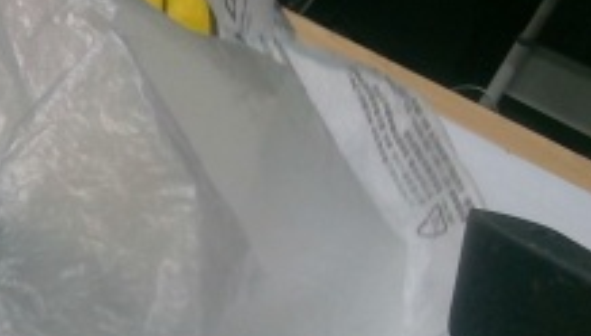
Operator: Please tell me the depth of point column 378, row 4 as seen from the camera. I need it in centimeters. Just the number.
Robot: 199
Operator: From this vantage point, how far off is point column 535, row 185 (centimeters)? Just the number.
Robot: 41
Operator: At what distance from the camera does point column 421, row 58 appear (centimeters)? Just the number.
Robot: 189
Operator: How far away does point column 554, row 20 sit from the point where this was shot (centimeters)? Just the number.
Robot: 159
Operator: Tell me how far into the scene point column 586, row 269 sits, measured from the camera. I need it in centimeters. Just the number.
Robot: 8
Operator: Which sits in front relative to the camera, point column 519, row 4 or point column 389, row 1?
Robot: point column 519, row 4
